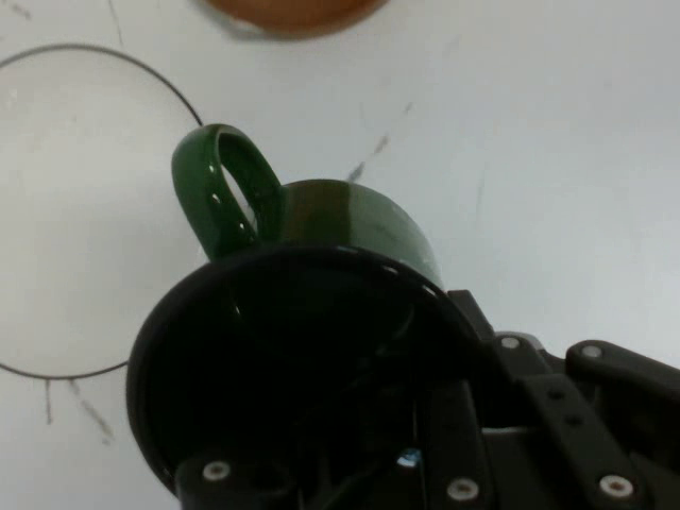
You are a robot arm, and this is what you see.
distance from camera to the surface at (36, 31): 39.1 cm.
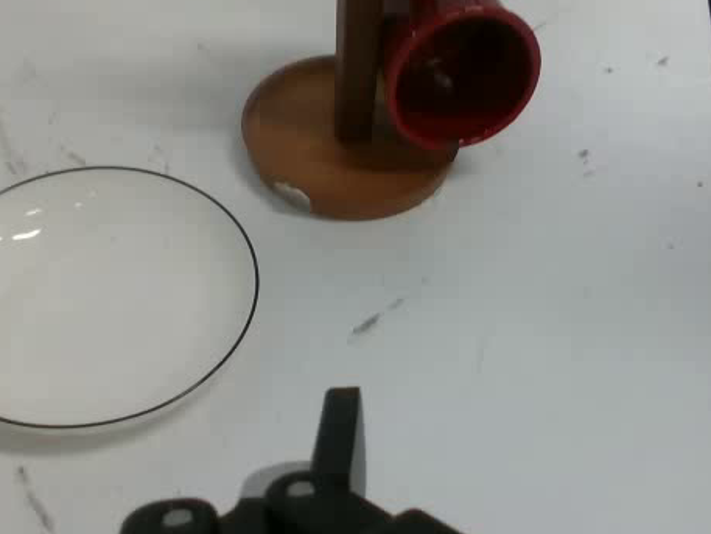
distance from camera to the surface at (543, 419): 53.0 cm.
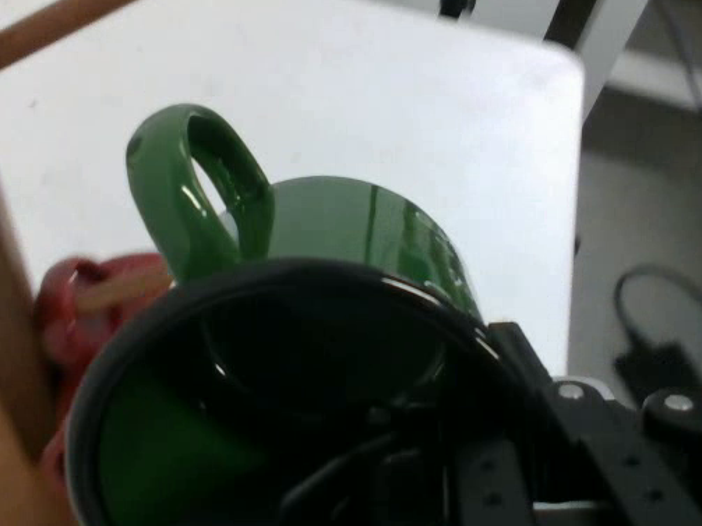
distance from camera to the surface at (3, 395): 36.0 cm.
